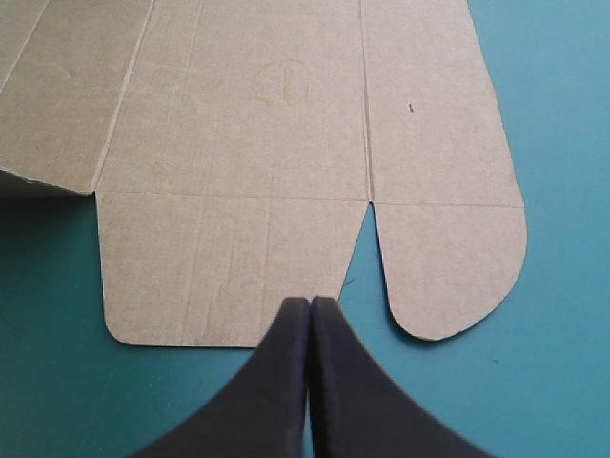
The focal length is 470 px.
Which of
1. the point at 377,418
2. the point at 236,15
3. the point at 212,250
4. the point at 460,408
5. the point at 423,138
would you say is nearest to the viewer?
the point at 377,418

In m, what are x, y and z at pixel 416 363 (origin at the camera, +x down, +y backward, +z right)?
(0.085, -0.257, 0.061)

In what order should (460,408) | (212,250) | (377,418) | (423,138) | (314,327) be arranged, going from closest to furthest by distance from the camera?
(377,418), (314,327), (460,408), (212,250), (423,138)

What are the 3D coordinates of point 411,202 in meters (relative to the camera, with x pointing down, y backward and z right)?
(-0.003, -0.314, 0.071)

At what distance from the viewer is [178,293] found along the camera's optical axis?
0.274 meters

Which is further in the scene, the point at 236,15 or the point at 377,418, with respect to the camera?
the point at 236,15

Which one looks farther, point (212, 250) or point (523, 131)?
point (523, 131)

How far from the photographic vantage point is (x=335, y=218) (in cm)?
30.6

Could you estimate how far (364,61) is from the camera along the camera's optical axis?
0.390 metres

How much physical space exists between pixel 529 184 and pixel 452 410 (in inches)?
6.47

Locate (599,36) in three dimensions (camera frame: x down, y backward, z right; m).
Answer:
(-0.149, -0.416, 0.259)

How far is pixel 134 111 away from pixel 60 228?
4.11 inches

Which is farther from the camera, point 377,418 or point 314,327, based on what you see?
point 314,327

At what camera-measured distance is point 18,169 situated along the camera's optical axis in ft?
1.050

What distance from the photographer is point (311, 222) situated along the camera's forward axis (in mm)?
303

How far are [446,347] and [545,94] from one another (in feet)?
0.749

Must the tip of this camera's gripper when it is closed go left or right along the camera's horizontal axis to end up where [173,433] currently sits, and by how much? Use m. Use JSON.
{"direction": "left", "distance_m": 0.019}

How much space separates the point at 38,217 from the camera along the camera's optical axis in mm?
300

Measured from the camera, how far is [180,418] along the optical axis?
0.240 metres

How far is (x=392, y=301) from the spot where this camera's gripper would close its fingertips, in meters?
0.163

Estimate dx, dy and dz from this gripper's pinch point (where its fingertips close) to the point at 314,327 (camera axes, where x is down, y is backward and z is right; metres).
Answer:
(-0.006, 0.022, 0.001)

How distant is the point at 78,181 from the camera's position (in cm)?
31.5

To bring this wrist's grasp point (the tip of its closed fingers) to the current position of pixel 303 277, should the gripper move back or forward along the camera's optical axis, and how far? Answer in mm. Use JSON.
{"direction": "forward", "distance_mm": 160}

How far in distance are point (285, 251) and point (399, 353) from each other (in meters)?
0.089

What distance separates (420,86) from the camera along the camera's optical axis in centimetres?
37.6

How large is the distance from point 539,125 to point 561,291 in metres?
0.135

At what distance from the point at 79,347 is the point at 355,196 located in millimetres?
186
